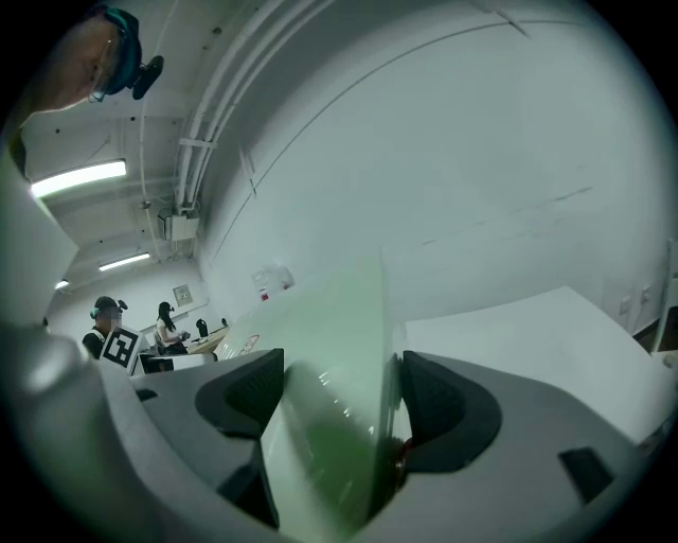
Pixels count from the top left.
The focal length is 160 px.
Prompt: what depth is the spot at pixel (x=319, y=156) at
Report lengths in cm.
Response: 95.3 cm

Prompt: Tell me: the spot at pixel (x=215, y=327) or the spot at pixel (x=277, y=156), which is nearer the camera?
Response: the spot at pixel (x=277, y=156)

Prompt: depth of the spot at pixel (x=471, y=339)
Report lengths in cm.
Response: 39.9 cm

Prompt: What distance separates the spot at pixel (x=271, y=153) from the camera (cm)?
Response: 118.4 cm

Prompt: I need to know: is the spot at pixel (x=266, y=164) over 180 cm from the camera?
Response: no

